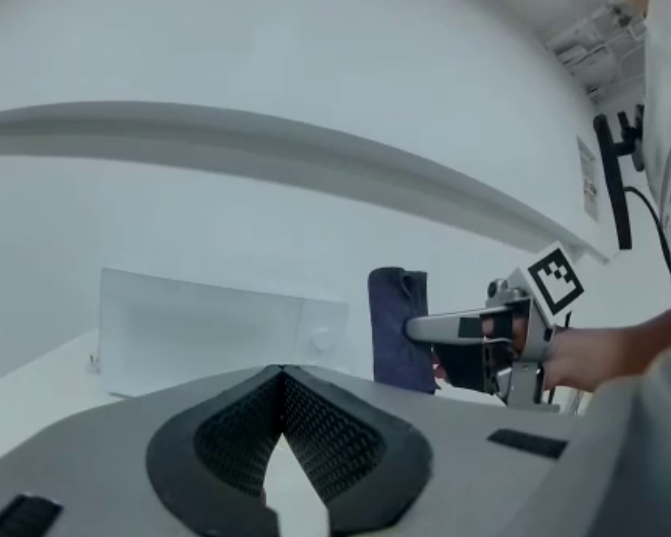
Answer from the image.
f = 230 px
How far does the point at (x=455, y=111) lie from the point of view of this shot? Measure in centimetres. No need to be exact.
About 83 centimetres
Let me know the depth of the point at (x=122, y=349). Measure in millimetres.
About 300 millimetres
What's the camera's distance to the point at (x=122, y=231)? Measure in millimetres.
About 619 millimetres
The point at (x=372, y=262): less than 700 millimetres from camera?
No
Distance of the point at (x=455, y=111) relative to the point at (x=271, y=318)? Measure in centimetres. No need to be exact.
About 104 centimetres
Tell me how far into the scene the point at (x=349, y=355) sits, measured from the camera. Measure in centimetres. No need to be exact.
About 94 centimetres
